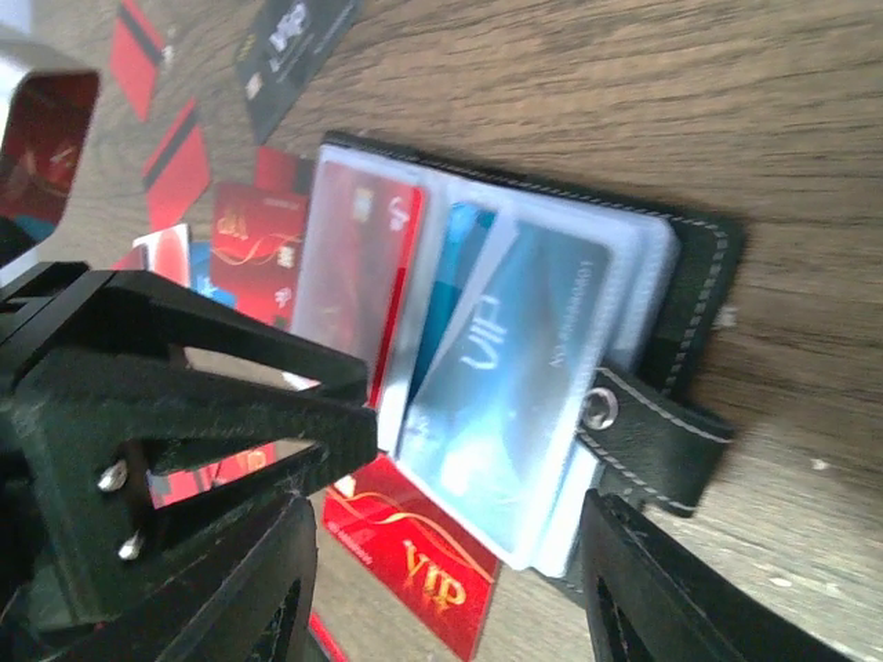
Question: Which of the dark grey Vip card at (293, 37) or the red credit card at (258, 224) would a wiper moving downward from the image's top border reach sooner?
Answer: The dark grey Vip card

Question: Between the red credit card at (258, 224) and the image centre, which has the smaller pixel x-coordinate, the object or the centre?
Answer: The object

